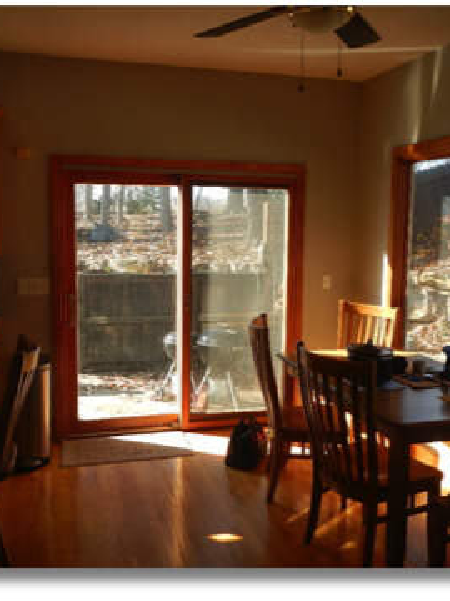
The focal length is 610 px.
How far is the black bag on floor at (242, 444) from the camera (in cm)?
391.0
